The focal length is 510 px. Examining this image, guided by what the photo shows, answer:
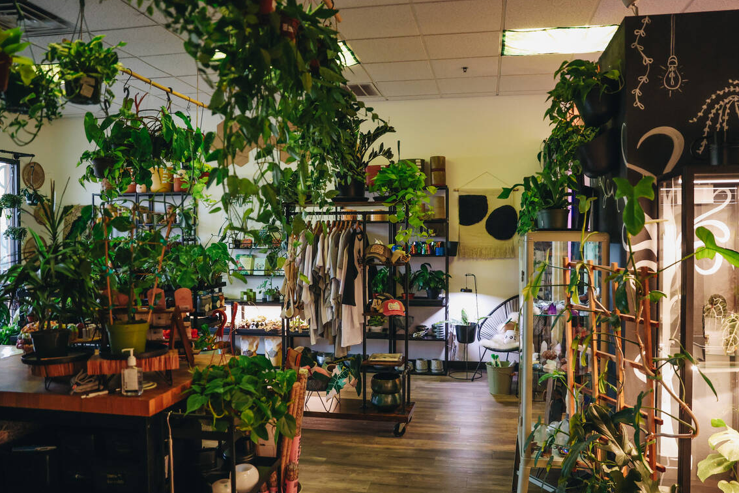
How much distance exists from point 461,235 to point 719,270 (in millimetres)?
3880

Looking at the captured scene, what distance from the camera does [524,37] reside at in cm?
422

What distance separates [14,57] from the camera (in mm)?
1360

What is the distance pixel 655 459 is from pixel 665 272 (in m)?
0.88

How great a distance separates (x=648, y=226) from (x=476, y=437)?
2.24m

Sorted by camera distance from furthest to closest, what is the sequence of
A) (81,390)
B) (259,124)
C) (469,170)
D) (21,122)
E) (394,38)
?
(469,170) → (394,38) → (81,390) → (21,122) → (259,124)

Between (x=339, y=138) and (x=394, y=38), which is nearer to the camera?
(x=339, y=138)

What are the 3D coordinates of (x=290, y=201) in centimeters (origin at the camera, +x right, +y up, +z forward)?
(-61, 35, 398)

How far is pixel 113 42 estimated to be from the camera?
4342 mm

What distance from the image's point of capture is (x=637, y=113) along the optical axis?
2.49 m

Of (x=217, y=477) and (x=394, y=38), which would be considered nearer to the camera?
(x=217, y=477)

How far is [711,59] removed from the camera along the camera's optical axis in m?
2.42

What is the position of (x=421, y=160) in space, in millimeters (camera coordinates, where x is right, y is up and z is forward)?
(621, 1020, 6018)

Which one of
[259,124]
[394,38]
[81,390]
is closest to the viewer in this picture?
[259,124]

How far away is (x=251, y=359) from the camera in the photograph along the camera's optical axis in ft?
8.10

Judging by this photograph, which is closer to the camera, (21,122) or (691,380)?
(21,122)

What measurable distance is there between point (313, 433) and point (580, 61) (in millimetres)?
3257

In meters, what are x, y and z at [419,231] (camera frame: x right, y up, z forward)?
(0.60, 0.19, 6.16)

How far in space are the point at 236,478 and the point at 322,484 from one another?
1.05 m

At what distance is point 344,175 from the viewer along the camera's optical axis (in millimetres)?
3748

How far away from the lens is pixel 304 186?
145cm

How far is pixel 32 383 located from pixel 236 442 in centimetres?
96

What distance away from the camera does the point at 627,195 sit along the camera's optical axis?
5.69ft
